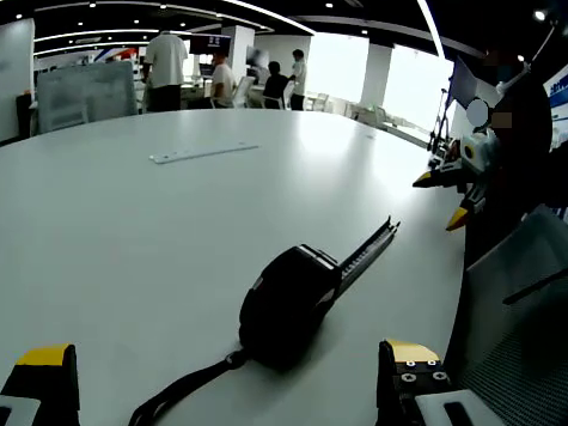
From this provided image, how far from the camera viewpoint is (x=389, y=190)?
59.2 cm

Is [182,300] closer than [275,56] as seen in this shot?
Yes

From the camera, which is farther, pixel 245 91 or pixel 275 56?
pixel 275 56

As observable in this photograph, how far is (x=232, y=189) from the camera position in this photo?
1.390ft

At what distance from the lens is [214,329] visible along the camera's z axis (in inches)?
7.70

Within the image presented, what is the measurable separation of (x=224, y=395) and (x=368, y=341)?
145 millimetres

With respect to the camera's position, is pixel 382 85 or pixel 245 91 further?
pixel 382 85

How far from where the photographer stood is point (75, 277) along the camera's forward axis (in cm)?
19.0

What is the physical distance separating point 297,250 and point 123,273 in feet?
0.59

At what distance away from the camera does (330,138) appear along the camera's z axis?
3.226 ft

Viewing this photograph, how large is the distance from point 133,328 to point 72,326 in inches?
2.39

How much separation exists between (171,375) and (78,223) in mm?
248

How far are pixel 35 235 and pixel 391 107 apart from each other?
19.683 ft

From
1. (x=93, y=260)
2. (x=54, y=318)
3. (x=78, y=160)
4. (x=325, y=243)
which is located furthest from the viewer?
(x=78, y=160)

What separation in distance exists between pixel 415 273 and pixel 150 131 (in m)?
0.76

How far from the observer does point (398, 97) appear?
4.82m

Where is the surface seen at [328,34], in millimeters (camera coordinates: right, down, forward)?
(1278, -4346, 5035)

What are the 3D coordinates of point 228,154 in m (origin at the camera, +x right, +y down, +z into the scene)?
(-0.126, -0.136, 0.571)

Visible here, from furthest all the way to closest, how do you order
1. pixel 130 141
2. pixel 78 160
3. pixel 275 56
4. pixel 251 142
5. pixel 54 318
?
pixel 275 56
pixel 251 142
pixel 130 141
pixel 78 160
pixel 54 318

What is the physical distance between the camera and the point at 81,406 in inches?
3.75

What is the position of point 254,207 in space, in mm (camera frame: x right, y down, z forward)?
(-46, -8, 385)

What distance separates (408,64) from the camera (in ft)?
14.69

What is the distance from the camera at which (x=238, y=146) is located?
644 mm
